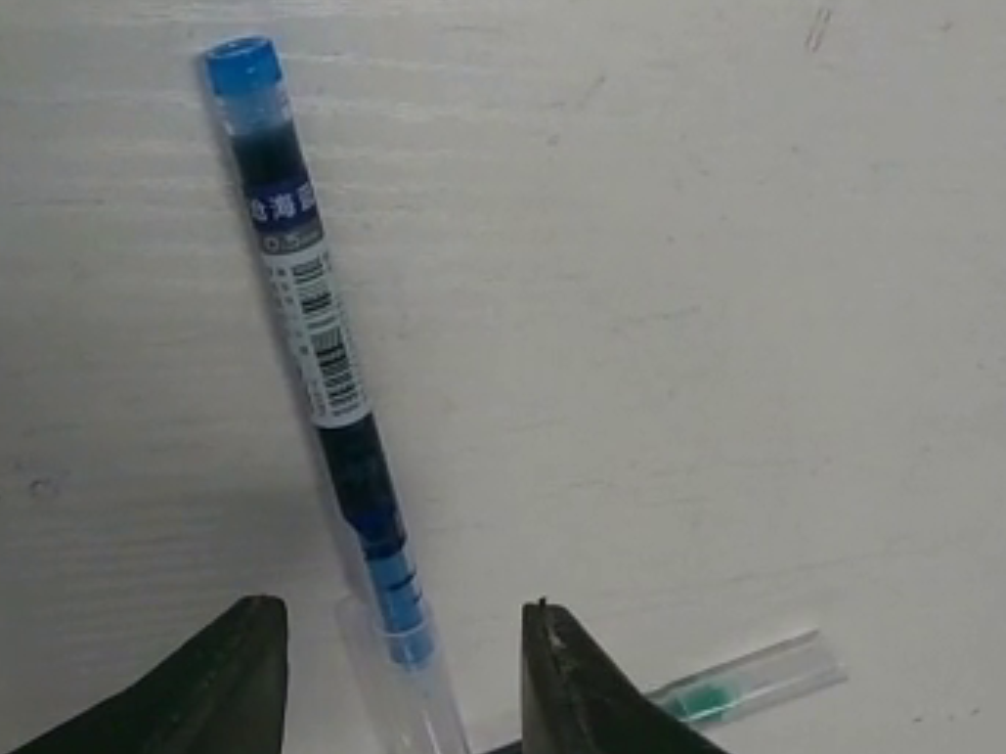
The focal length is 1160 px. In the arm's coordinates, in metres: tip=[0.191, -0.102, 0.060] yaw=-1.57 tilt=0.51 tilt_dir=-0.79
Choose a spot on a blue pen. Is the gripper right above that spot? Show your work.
Blue pen: at (409, 690)
Going straight down, the gripper lands at: (297, 451)
Gap right in the image ≈ 0.018 m
Gap up in the image ≈ -0.055 m
Image right, in the arm's axes = (cos(yaw), sin(yaw)) = (cos(-1.57), sin(-1.57)) = (0.001, -1.000)
Image up, in the arm's axes = (-sin(yaw), cos(yaw)) = (1.000, 0.001)
Move = gap right × image right + gap up × image up = 0.018 × (0.001, -1.000) + (-0.055) × (1.000, 0.001) = (-0.055, -0.018) m
Target = tip + move = (0.191, -0.102) + (-0.055, -0.018) = (0.136, -0.120) m
Length of the move = √((-0.055)² + (-0.018)²) = 0.058 m
Lined up (within 0.02 m)? 0.058 ≥ 0.02, so no
